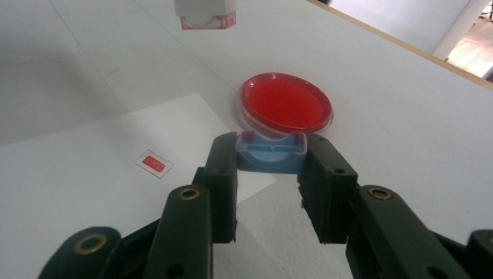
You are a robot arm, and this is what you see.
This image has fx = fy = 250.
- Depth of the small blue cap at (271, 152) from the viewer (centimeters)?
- Around 8.1 cm.
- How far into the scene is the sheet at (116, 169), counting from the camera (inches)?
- Close to 6.0 in.
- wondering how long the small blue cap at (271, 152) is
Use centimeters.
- That's around 2.2 cm.
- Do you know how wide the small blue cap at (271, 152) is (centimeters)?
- My estimate is 1.1 cm.
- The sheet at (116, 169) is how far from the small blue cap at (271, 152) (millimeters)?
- Somewhere around 113 mm.
